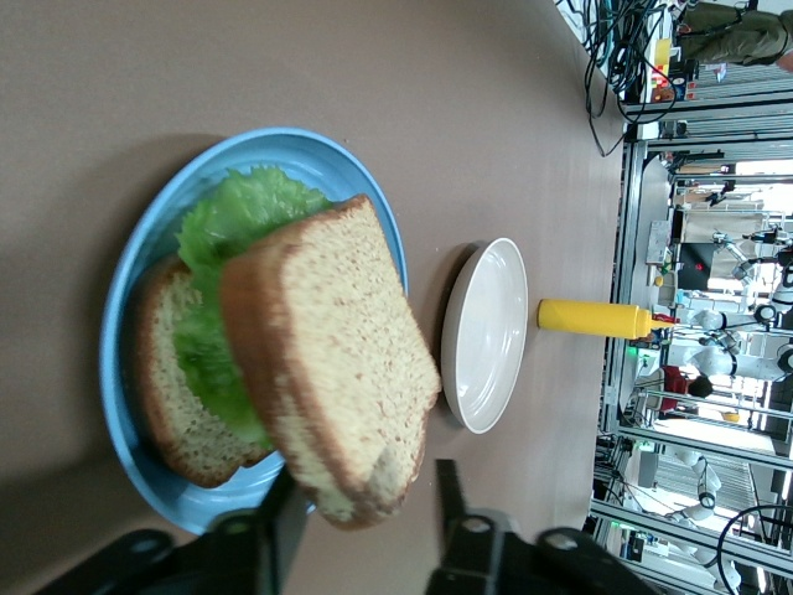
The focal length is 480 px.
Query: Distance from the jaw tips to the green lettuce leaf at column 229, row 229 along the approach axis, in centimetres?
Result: Estimated 3.4 cm.
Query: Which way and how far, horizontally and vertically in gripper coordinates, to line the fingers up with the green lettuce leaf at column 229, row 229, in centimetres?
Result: Move 5.8 cm left and 8.9 cm up.
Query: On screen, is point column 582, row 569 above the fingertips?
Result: No.
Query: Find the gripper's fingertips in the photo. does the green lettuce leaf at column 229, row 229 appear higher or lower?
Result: The green lettuce leaf at column 229, row 229 is higher in the photo.
